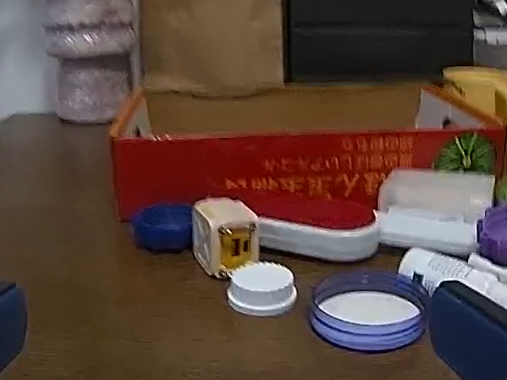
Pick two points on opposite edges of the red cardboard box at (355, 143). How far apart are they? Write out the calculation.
Real size ≈ 32.3 cm
Opposite edges: (111, 155), (505, 136)
Size in pixels = √((505 - 111)² + (155 - 136)²) = 394 px
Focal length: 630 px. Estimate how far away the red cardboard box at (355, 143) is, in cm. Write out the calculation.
Depth = focal length × real size / size in pixels = 630 × 32.3 / 394 = 51.6 cm
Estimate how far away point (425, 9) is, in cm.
81.2
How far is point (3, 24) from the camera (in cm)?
96.6
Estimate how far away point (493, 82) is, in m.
0.707
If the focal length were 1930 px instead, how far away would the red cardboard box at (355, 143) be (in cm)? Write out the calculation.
Depth = focal length × real size / size in pixels = 1930 × 32.3 / 394 = 158.2 cm
